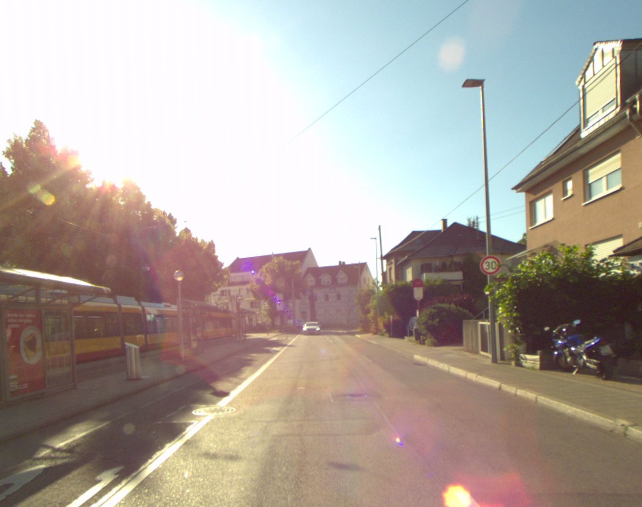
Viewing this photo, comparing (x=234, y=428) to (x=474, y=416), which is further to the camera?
(x=474, y=416)

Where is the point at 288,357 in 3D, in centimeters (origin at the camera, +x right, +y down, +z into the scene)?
(-156, 490, 2038)

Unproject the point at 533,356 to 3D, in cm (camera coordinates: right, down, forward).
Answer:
(609, 302, 1280)

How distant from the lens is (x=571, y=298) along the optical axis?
1300 centimetres

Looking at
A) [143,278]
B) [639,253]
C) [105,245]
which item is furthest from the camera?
[143,278]

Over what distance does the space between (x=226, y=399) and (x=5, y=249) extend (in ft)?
69.5

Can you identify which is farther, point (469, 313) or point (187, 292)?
point (187, 292)

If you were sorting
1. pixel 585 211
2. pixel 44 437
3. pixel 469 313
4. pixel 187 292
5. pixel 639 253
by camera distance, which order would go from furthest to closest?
1. pixel 187 292
2. pixel 469 313
3. pixel 585 211
4. pixel 639 253
5. pixel 44 437

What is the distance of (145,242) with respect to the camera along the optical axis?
38.6 metres

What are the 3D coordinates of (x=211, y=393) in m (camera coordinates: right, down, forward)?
(-2.74, 3.49, 10.63)

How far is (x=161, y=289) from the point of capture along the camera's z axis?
45.2 metres

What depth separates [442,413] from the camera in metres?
7.69

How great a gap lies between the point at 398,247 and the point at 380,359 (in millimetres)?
32523

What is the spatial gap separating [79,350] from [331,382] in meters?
13.0

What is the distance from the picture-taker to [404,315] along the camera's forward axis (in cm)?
4022

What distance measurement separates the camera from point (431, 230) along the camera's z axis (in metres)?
53.2

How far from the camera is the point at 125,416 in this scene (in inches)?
321

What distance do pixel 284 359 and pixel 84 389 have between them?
9739 millimetres

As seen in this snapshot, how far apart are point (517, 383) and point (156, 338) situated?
2408cm

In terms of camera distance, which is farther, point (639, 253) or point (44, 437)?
point (639, 253)

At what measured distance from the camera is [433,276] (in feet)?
141

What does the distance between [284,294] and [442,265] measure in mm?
33402

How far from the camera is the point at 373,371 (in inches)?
567
